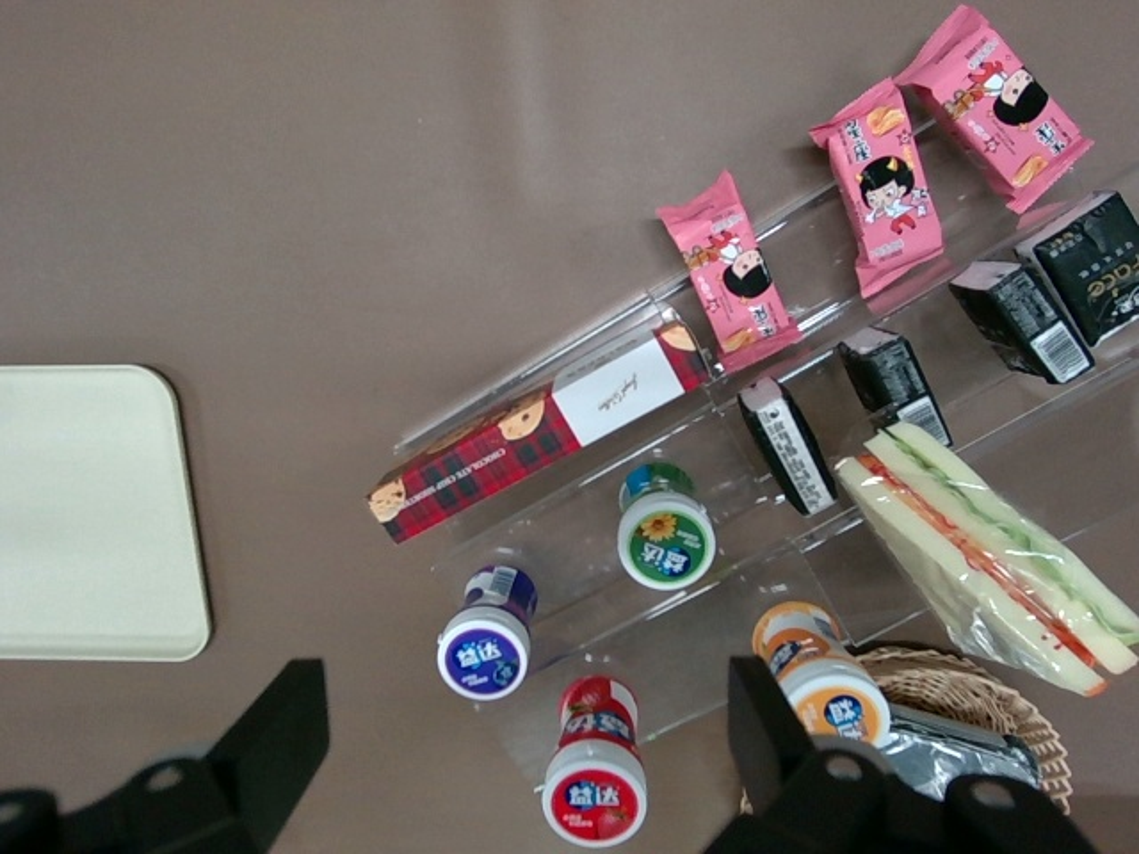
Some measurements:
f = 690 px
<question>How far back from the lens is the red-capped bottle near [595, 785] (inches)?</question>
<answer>about 13.9 in</answer>
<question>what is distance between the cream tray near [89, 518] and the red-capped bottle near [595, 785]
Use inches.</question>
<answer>about 19.8 in</answer>
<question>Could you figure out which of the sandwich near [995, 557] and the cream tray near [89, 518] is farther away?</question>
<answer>the cream tray</answer>
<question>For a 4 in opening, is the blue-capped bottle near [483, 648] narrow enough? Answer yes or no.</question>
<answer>yes</answer>
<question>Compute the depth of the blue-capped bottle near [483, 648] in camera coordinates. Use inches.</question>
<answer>about 16.0 in</answer>
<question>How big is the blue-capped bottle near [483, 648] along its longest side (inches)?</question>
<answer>about 3.7 in</answer>
